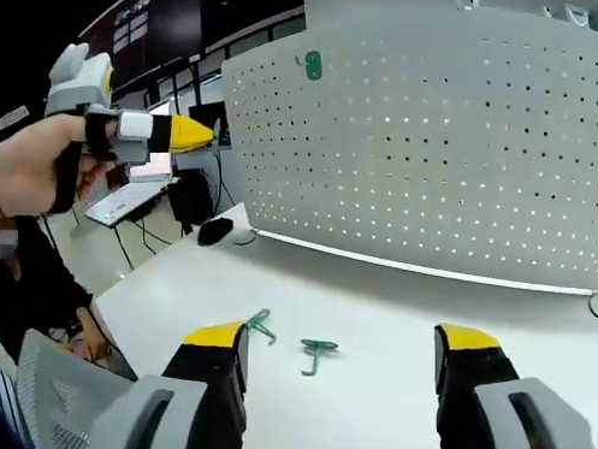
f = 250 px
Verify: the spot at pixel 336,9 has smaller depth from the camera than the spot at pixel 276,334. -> Nope
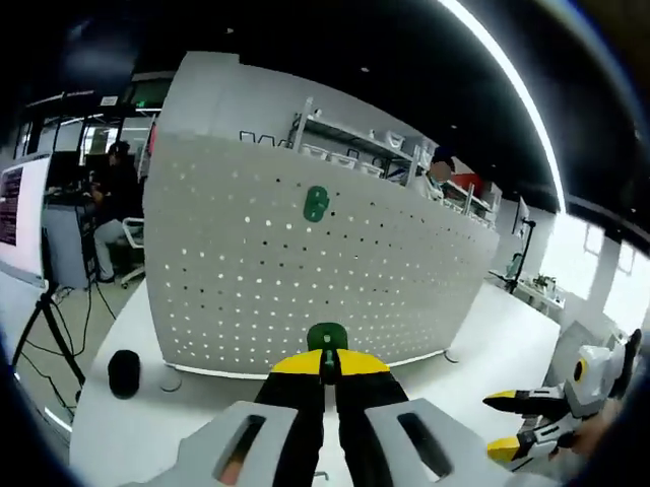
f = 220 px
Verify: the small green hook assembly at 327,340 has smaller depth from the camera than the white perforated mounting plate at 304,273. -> Yep
